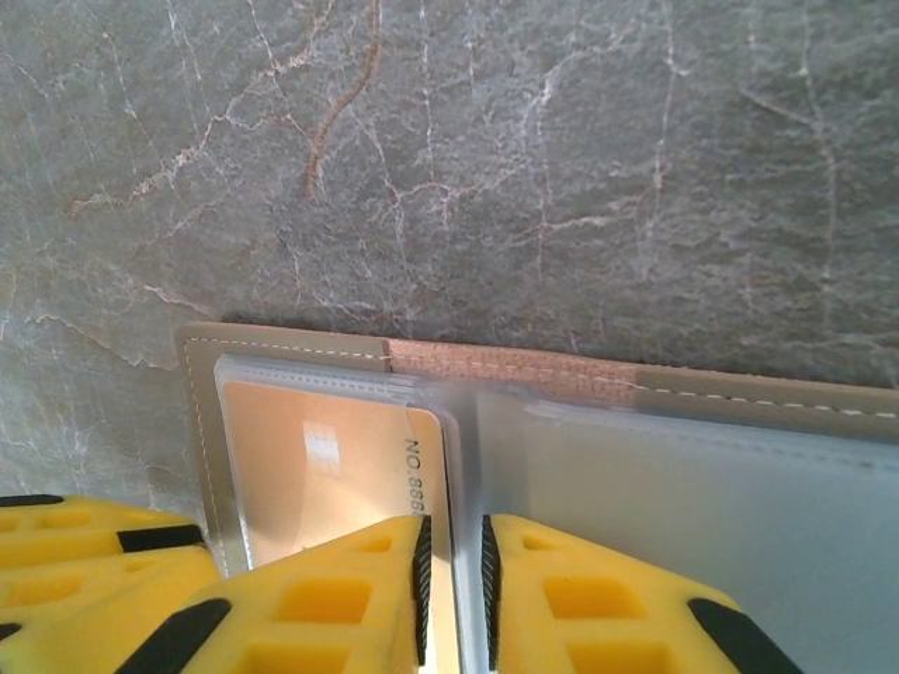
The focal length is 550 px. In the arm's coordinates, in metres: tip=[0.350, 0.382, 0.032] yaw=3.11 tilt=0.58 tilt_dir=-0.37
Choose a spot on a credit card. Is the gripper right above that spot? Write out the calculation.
Credit card: pixel (323, 450)
Spot straight below the gripper: (459, 536)
Gap right in the image ≈ -0.029 m
Gap up in the image ≈ 0.009 m
Image right, in the arm's axes = (cos(yaw), sin(yaw)) = (cos(3.11), sin(3.11)) = (-1.000, 0.032)
Image up, in the arm's axes = (-sin(yaw), cos(yaw)) = (-0.032, -1.000)
Move = gap right * image right + gap up * image up = -0.029 * (-1.000, 0.032) + 0.009 * (-0.032, -1.000) = (0.029, -0.010) m
Target = tip + move = (0.350, 0.382) + (0.029, -0.010) = (0.379, 0.372) m
Distance to move = sqrt(0.029^2 + (-0.010)^2) = 0.031 m
Lined up (within 0.02 m)? 0.031 >= 0.02, so no
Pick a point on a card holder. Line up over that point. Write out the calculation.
Card holder: pixel (634, 377)
Spot straight below the gripper: (459, 536)
Gap right in the image ≈ 0.025 m
Gap up in the image ≈ 0.032 m
Image right, in the arm's axes = (cos(yaw), sin(yaw)) = (cos(3.11), sin(3.11)) = (-1.000, 0.032)
Image up, in the arm's axes = (-sin(yaw), cos(yaw)) = (-0.032, -1.000)
Move = gap right * image right + gap up * image up = 0.025 * (-1.000, 0.032) + 0.032 * (-0.032, -1.000) = (-0.026, -0.031) m
Target = tip + move = (0.350, 0.382) + (-0.026, -0.031) = (0.324, 0.351) m
Distance to move = sqrt((-0.026)^2 + (-0.031)^2) = 0.040 m
Already lined up (within 0.02 m)? 0.040 >= 0.02, so no
